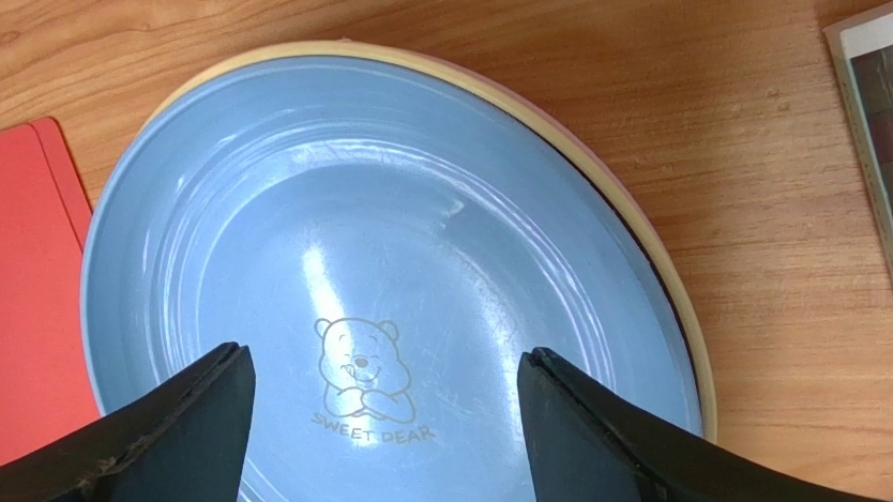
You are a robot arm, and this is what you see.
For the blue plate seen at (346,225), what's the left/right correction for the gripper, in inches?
Left 0.4 inches.
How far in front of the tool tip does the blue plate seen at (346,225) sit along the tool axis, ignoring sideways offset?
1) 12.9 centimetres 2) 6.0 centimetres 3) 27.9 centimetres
2
